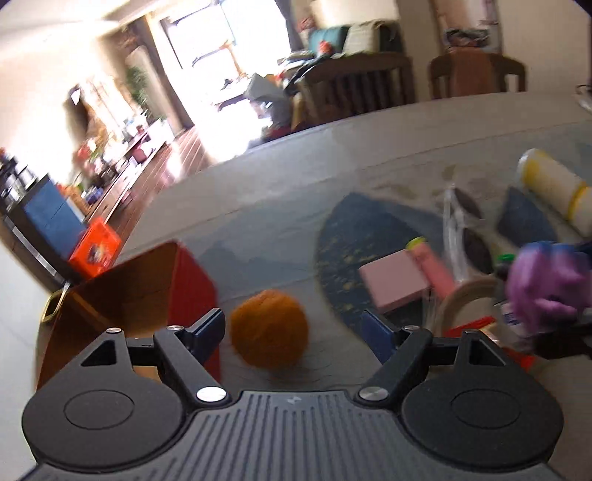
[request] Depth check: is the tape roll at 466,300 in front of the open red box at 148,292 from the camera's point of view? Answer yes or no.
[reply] Yes.
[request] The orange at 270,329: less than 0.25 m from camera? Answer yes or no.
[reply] Yes.
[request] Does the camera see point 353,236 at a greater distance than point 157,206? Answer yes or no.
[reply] No.
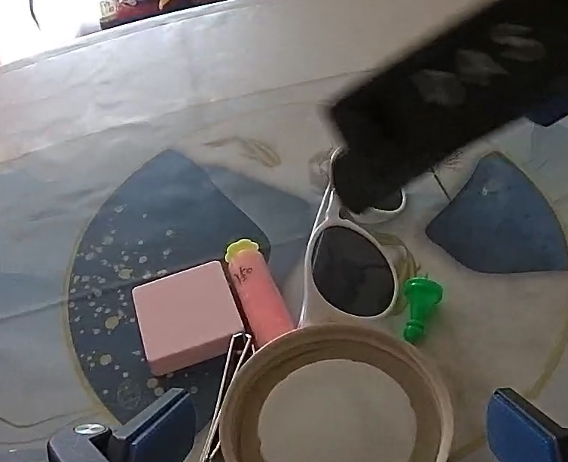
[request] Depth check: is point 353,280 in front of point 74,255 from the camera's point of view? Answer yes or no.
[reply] Yes.
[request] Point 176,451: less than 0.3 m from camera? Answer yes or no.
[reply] Yes.
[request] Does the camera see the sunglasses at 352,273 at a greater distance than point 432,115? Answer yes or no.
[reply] Yes.
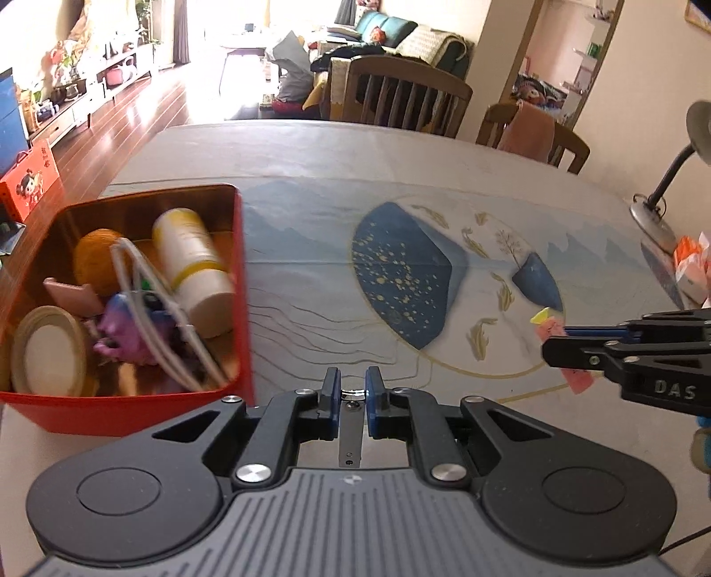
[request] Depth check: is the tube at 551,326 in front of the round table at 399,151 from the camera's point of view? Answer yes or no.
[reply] Yes.
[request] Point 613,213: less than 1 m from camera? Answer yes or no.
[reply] Yes.
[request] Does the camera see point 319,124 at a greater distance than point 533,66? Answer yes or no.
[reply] No.
